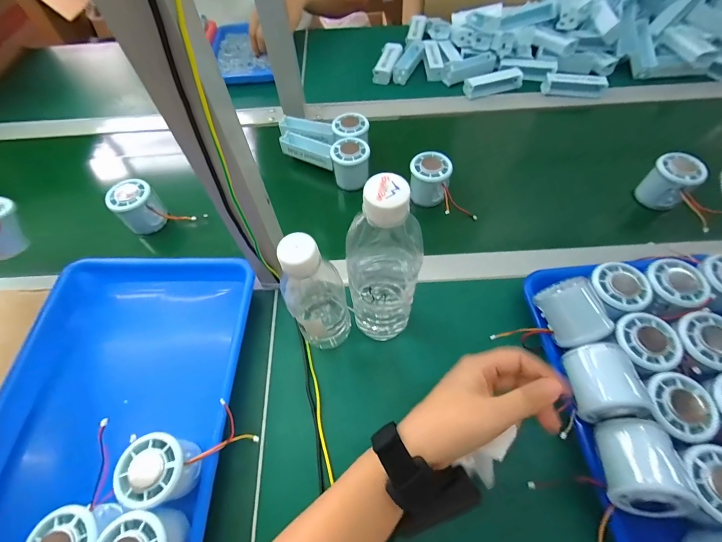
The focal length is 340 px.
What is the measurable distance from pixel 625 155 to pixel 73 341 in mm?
1088

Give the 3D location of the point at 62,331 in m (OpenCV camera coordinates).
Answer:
(-0.370, 0.075, 0.426)

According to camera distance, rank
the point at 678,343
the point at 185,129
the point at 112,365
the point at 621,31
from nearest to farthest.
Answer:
the point at 185,129 < the point at 678,343 < the point at 112,365 < the point at 621,31

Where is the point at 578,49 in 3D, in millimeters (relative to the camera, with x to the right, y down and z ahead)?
(415, -423, 655)

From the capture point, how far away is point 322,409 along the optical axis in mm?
371

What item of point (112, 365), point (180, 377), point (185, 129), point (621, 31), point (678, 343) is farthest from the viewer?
point (621, 31)

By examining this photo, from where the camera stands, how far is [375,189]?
0.228 meters

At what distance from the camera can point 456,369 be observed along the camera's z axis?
0.279 m

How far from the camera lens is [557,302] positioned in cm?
35.9

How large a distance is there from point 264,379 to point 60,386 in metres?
0.254

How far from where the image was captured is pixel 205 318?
56.4 cm

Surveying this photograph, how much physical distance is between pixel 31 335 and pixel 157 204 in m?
0.212

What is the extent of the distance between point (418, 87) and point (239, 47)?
1.320ft

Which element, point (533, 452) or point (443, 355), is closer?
point (533, 452)

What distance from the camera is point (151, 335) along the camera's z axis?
51.5cm

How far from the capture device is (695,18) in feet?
2.252

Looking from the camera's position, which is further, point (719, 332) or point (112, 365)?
point (112, 365)

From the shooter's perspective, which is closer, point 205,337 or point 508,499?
point 508,499

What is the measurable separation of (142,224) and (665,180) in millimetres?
728

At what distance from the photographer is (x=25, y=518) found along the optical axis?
1.197ft

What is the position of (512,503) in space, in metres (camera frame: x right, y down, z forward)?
(0.148, 0.227, 0.335)

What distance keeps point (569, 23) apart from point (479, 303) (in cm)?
57.6

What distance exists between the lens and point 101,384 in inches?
17.99
